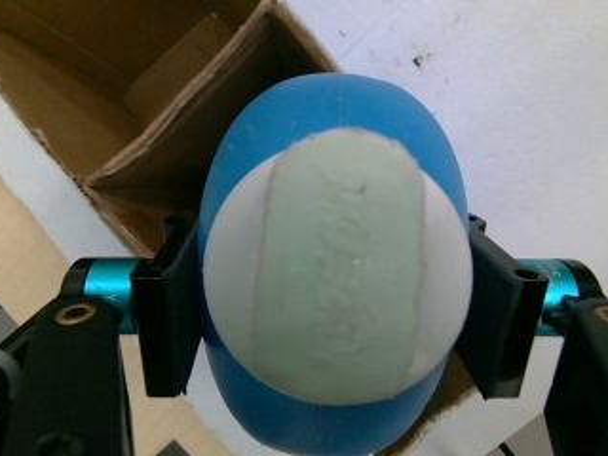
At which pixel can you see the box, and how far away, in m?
[118, 86], 0.298 m

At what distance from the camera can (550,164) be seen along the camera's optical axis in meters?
0.304

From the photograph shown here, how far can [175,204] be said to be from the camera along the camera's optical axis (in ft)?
0.731

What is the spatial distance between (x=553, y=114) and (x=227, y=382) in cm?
30.8

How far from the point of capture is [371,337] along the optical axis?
0.224 ft

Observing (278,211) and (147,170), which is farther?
(147,170)

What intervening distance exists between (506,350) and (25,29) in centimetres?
24.8

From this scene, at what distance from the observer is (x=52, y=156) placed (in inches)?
5.81

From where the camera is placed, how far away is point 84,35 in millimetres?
235

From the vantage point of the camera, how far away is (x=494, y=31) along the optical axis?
298mm

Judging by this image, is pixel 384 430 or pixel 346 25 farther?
pixel 346 25

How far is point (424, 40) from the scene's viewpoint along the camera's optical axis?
0.301 m

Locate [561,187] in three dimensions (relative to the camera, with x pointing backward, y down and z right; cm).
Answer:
(-30.4, -2.9, 18.5)

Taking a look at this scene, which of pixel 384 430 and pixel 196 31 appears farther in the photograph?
pixel 196 31

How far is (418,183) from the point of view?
6.8 cm

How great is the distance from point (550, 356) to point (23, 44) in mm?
391

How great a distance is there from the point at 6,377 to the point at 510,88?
331 millimetres

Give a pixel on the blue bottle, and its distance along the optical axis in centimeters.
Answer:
(335, 257), 6.7 centimeters

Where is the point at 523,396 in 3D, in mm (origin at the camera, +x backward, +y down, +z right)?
(-317, 127, 165)
